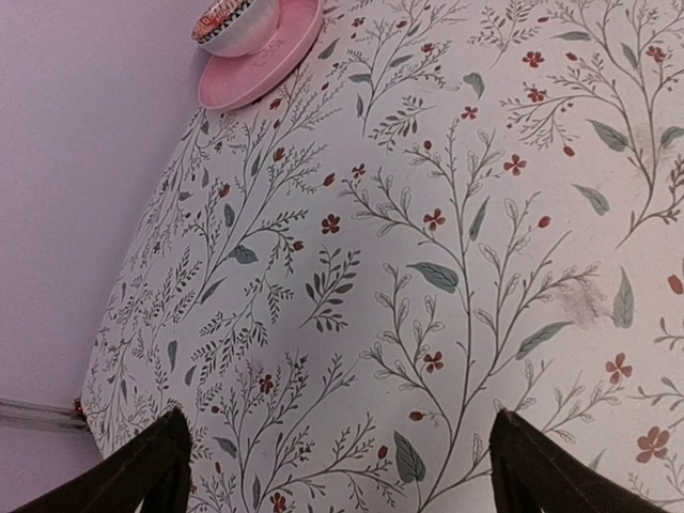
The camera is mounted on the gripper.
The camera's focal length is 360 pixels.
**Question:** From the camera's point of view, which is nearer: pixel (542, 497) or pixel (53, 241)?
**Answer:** pixel (542, 497)

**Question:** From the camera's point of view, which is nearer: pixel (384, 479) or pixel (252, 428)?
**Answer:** pixel (384, 479)

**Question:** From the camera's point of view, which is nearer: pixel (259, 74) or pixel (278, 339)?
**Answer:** pixel (278, 339)

